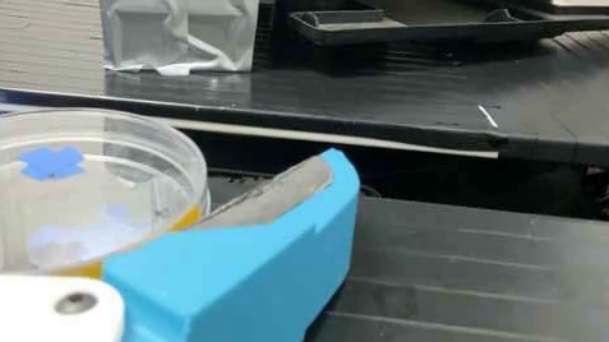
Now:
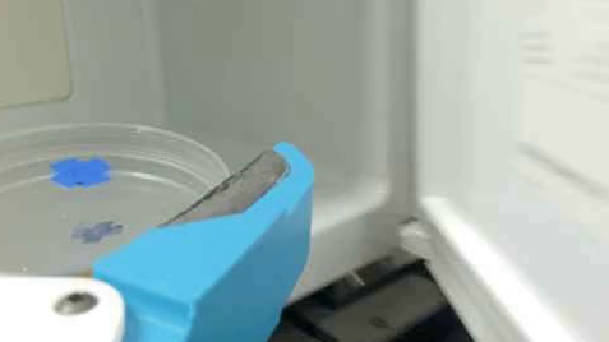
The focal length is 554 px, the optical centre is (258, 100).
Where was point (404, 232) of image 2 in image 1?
out of view
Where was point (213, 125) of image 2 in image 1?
out of view
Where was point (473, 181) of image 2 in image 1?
out of view
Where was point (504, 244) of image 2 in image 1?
out of view
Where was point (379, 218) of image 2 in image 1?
out of view
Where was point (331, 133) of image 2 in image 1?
out of view
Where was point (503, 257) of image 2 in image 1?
out of view
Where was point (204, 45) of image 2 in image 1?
out of view
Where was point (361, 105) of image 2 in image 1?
out of view
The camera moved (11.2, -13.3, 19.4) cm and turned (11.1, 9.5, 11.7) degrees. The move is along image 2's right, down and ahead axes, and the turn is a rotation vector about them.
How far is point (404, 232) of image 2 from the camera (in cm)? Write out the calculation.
In image 1: out of view, so can't triangulate
Estimated depth ≈ 33.2 cm
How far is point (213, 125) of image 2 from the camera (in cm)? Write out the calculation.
In image 1: out of view, so can't triangulate
Estimated depth ≈ 47.0 cm
